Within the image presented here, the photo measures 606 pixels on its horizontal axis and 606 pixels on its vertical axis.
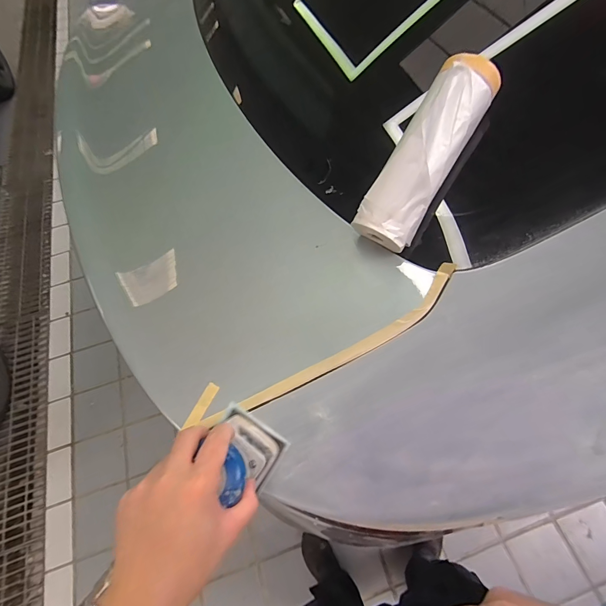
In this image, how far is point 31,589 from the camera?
1.18m

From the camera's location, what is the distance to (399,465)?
1.213 feet

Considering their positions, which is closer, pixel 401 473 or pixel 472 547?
pixel 401 473

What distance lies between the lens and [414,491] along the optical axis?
0.37 metres

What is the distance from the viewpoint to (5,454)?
140.1cm

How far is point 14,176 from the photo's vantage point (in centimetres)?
203.7

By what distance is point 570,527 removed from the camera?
48.21 inches

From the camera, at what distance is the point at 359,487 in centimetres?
38.0

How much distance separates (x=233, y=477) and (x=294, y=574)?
3.735 ft

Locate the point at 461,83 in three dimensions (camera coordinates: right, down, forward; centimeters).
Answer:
(15.5, -21.5, 32.6)

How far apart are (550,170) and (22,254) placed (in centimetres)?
246.8

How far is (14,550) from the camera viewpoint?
4.080 ft

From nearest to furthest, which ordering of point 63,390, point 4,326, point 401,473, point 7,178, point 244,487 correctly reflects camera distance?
point 244,487 < point 401,473 < point 63,390 < point 4,326 < point 7,178

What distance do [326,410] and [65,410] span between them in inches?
60.68

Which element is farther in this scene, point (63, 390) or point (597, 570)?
point (63, 390)

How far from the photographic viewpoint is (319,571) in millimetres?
1101

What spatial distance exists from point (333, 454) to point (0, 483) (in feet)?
5.48

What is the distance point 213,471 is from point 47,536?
150.6cm

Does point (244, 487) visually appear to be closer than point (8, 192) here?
Yes

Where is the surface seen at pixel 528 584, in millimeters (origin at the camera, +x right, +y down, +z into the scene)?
(789, 984, 1165)

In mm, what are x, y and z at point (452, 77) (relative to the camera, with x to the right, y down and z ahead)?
(144, -218, 321)

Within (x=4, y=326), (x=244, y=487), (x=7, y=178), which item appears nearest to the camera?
(x=244, y=487)

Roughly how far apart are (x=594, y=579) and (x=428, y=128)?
1.64 meters
